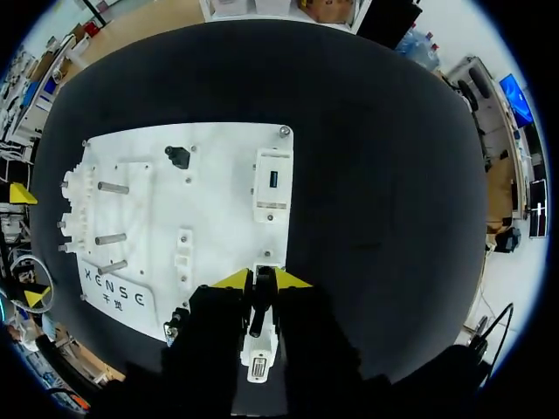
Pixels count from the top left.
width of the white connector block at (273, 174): 1 inch
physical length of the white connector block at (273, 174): 2 inches
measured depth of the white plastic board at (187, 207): 6 inches
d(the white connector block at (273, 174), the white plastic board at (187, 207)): 3 inches
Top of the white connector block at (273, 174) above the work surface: 1 inch
